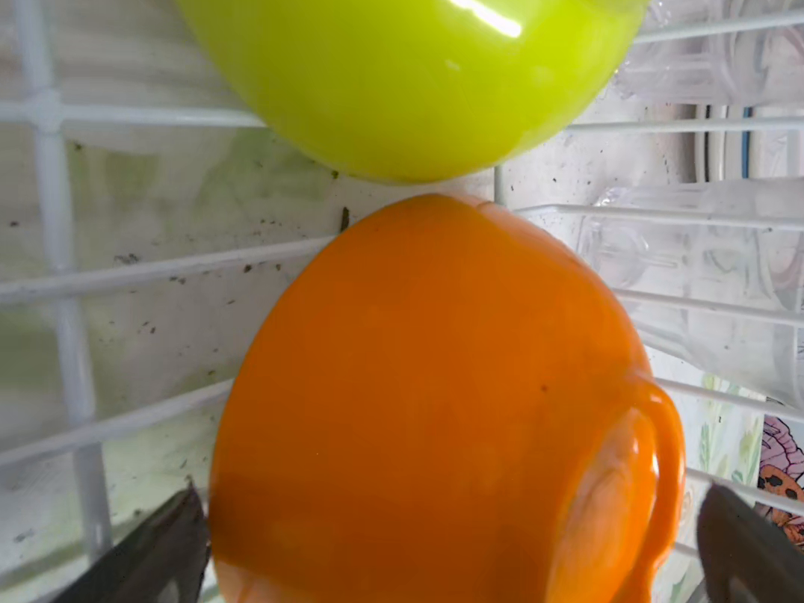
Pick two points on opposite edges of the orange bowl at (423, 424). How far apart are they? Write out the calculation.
Real span ≈ 9.6 cm
Opposite edges: (215, 446), (684, 446)
Span in the image = 684 - 215 = 469 px
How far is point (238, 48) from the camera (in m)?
0.082
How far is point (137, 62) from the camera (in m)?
0.106
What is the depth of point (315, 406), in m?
0.089
